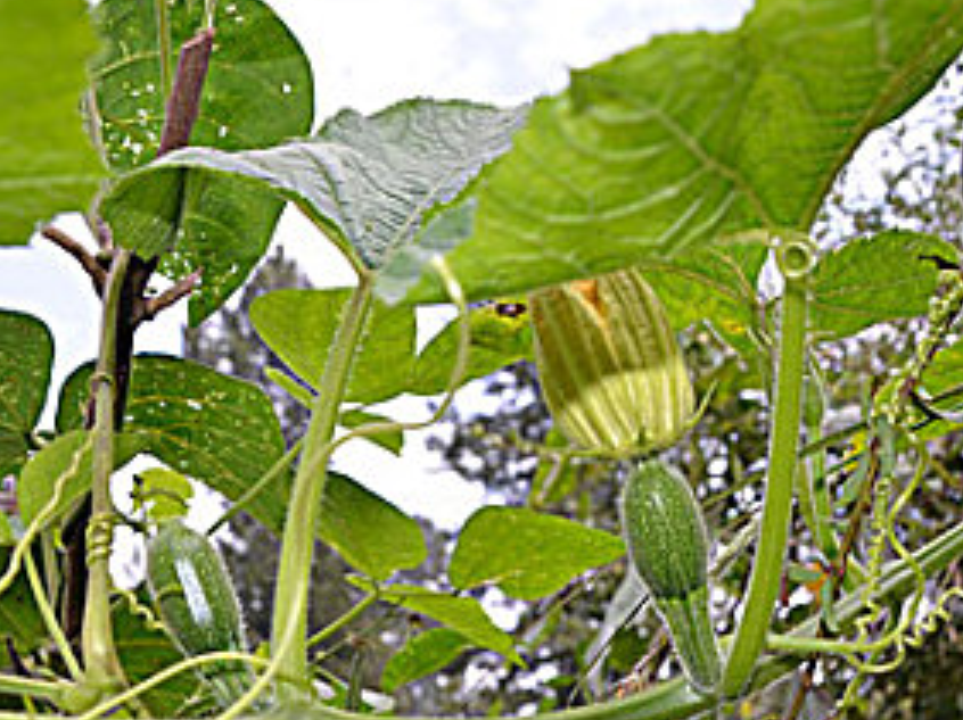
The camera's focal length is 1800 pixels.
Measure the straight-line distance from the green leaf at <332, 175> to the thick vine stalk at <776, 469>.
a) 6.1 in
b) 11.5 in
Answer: a)
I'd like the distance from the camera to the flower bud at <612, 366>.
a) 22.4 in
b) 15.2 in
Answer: a)
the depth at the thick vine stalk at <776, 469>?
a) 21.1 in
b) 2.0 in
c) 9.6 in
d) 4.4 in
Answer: a)
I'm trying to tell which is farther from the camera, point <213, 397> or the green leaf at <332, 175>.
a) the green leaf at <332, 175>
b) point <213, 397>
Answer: b)
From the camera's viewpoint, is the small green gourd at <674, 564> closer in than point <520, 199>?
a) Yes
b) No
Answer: b)
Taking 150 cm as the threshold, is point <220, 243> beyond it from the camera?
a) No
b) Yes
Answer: a)
